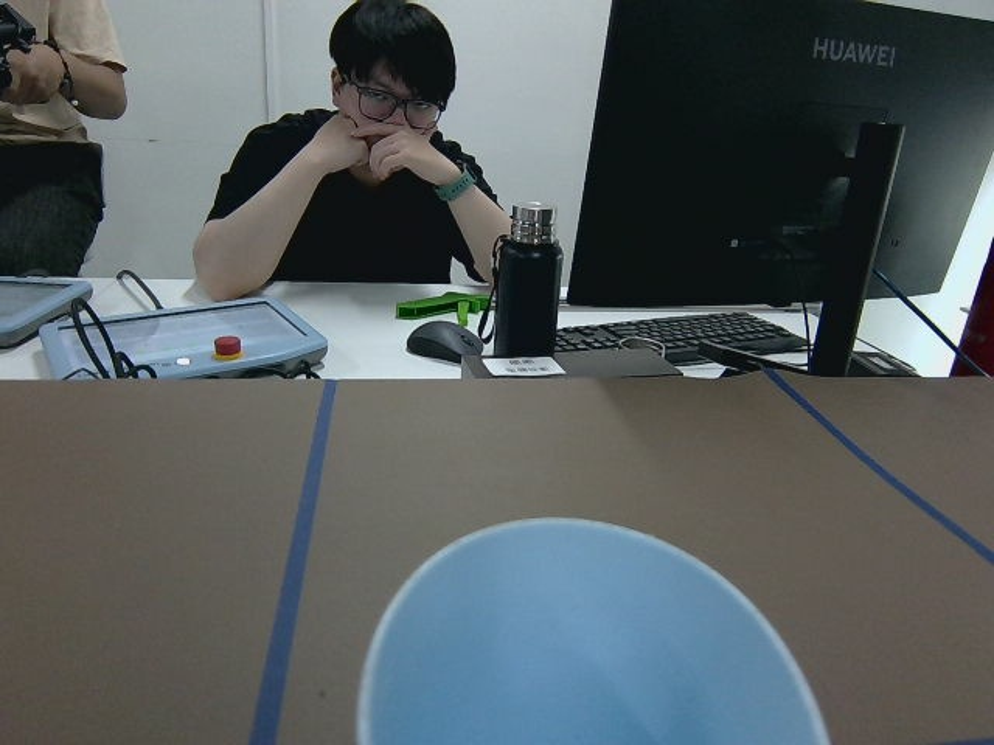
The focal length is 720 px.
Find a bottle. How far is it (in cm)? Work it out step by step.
Pixel: (530, 259)
Edge pixels: (495, 278), (559, 280)
Span in pixels = √((559 − 495)² + (280 − 278)²) = 64 px
Real span ≈ 7.0 cm
Depth = focal length × real span / span in pixels = 720 × 7.0 / 64 = 78.8 cm
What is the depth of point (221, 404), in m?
0.550
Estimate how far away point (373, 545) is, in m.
0.399
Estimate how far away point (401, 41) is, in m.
1.056
